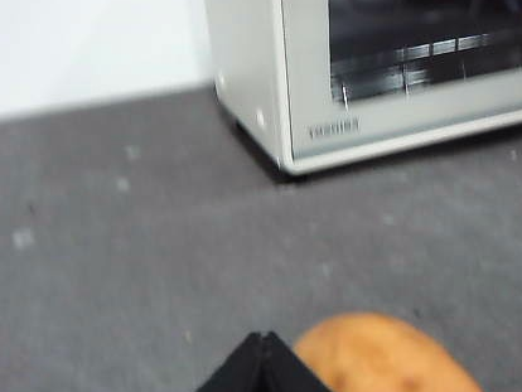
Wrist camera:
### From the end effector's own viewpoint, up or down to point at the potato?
down

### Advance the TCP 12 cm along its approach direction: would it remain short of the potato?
no

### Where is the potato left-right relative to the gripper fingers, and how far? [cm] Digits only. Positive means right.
+4.8

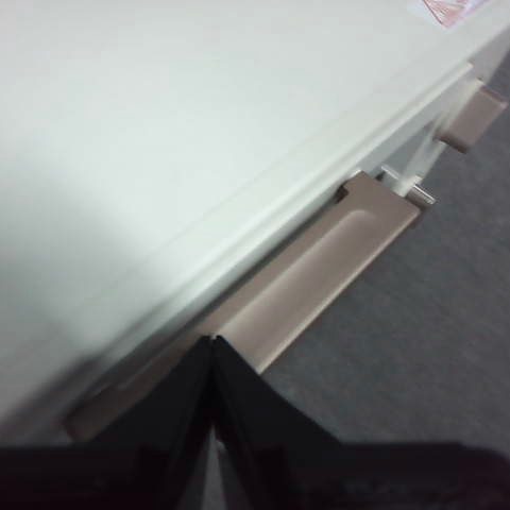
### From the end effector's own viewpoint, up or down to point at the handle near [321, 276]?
up

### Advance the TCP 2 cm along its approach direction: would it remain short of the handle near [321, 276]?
yes

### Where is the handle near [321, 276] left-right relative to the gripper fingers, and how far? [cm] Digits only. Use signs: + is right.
+3.3

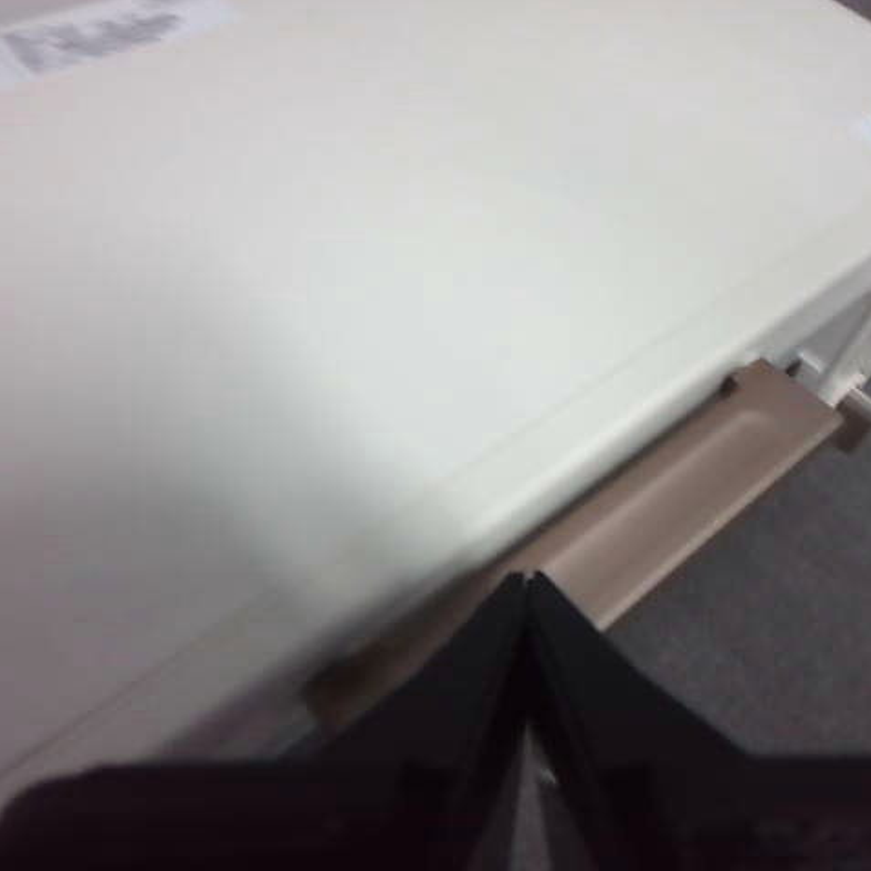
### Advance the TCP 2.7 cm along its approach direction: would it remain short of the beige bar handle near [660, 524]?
yes

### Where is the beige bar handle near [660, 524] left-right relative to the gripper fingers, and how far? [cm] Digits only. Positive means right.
+2.8

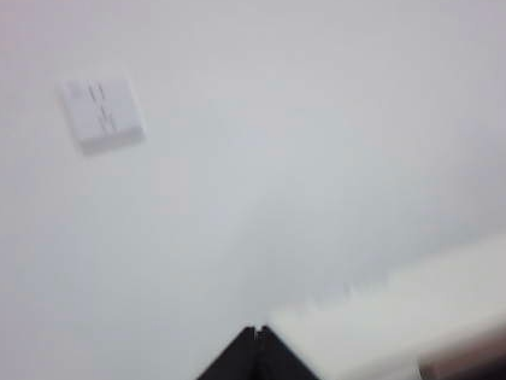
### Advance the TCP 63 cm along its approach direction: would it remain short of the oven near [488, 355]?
no

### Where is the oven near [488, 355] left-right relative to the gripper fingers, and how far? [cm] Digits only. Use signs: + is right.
+20.9

